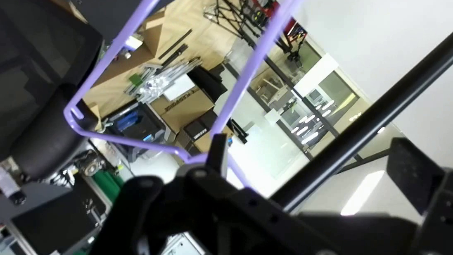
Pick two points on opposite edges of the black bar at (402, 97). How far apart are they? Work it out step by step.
True span ≈ 2.2 cm
Opposite edges: (392, 86), (409, 104)
Span in pixels = √((409 − 392)² + (104 − 86)²) = 25 px
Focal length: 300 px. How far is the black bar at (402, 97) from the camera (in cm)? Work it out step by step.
Depth = focal length × true span ÷ span in pixels = 300 × 2.2 ÷ 25 = 26.4 cm
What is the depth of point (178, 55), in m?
3.614
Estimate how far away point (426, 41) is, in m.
1.862
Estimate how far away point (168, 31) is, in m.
3.024
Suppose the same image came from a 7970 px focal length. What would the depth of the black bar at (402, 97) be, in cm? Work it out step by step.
Depth = focal length × true span ÷ span in pixels = 7970 × 2.2 ÷ 25 = 701.4 cm
